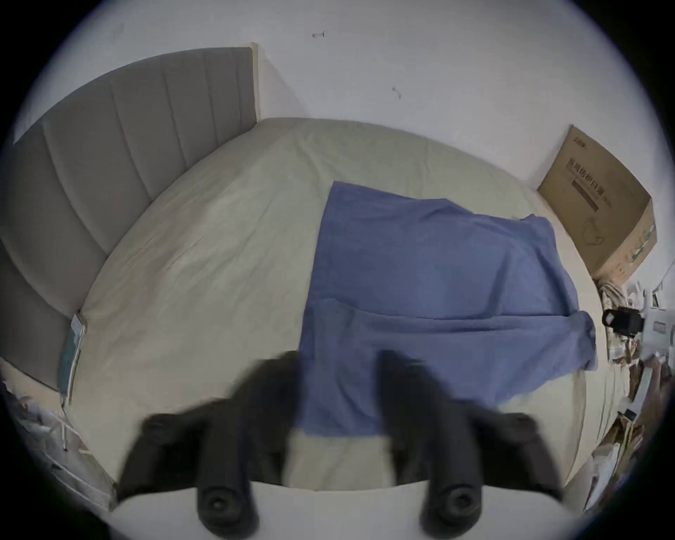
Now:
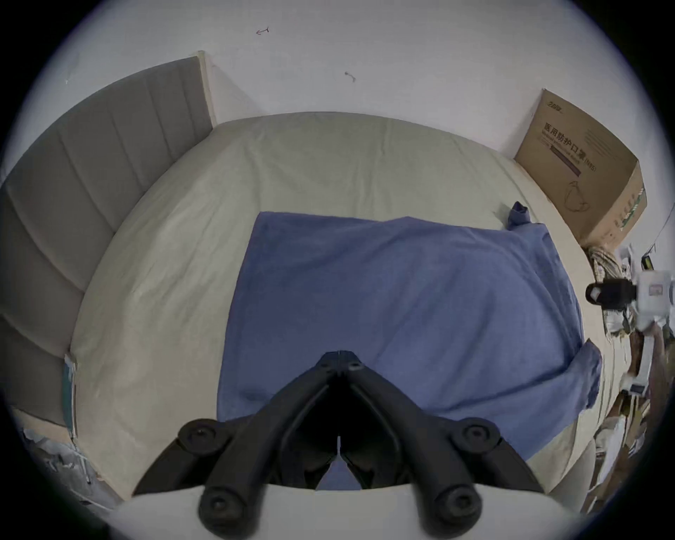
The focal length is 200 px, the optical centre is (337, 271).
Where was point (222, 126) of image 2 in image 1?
[267, 121]
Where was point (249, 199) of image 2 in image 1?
[310, 190]
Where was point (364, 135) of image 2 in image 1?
[408, 149]
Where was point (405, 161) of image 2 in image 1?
[447, 178]
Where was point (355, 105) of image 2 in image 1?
[397, 119]
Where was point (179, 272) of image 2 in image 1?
[235, 248]
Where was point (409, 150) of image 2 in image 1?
[449, 169]
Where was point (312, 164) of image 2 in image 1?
[366, 168]
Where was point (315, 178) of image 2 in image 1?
[372, 181]
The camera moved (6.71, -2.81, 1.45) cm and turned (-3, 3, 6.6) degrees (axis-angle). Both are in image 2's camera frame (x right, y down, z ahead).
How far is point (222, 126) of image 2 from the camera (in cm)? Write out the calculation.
Same point in image 1: (267, 121)
Lens distortion: too large to triangulate
Estimated depth ≈ 59.6 cm
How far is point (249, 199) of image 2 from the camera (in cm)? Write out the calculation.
Same point in image 1: (310, 190)
Lens distortion: too large to triangulate
Estimated depth ≈ 30.3 cm
